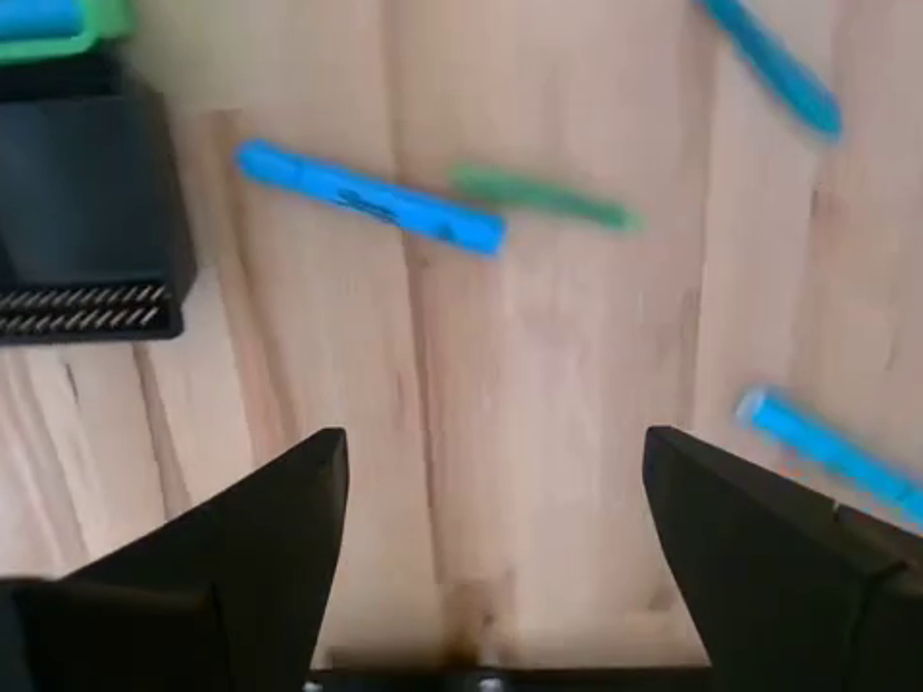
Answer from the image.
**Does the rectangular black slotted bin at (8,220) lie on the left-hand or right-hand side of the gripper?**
left

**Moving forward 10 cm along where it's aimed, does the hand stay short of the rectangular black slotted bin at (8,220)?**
yes

